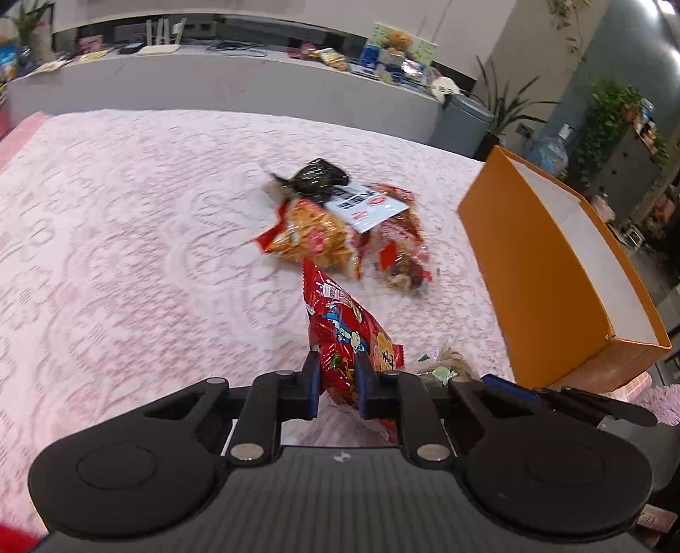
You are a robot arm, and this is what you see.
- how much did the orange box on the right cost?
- can't tell from the photo
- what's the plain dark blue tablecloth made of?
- the tablecloth isn't dark blue, it's a pale pink and white patterned one, and i can't be sure of the material.
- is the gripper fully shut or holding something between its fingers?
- partly open, around a red packet
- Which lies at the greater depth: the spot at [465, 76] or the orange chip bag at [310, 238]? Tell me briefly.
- The spot at [465, 76] lies farther out.
